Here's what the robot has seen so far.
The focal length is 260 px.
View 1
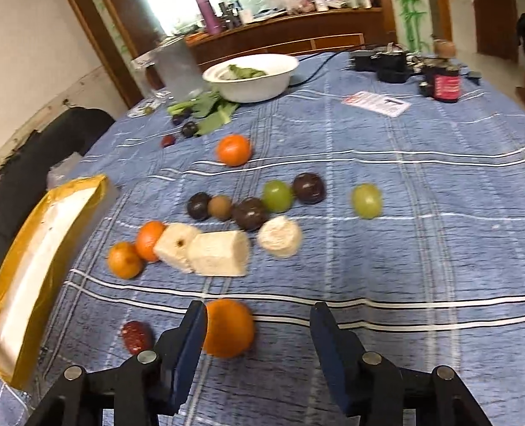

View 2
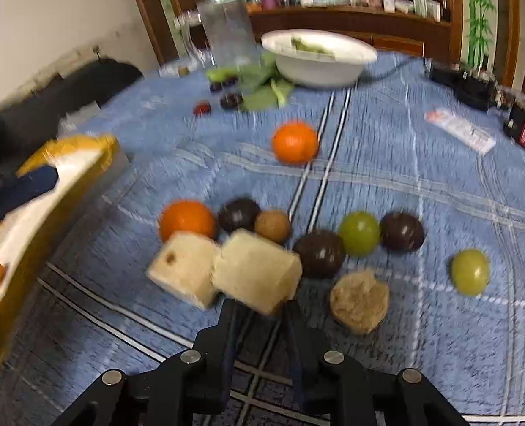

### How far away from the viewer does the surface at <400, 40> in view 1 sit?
809 mm

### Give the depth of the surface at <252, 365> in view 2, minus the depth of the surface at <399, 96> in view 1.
-199 mm

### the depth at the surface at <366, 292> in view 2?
110 mm

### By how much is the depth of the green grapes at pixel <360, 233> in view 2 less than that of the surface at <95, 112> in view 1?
1024 mm

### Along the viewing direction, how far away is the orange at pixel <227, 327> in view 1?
129 mm

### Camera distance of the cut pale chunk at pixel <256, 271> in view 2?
110 mm

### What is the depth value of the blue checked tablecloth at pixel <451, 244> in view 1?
147 mm

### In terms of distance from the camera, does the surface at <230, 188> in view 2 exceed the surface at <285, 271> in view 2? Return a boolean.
true

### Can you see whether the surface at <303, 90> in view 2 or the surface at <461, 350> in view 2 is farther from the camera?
the surface at <303, 90> in view 2

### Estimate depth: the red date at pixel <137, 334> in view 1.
152 mm

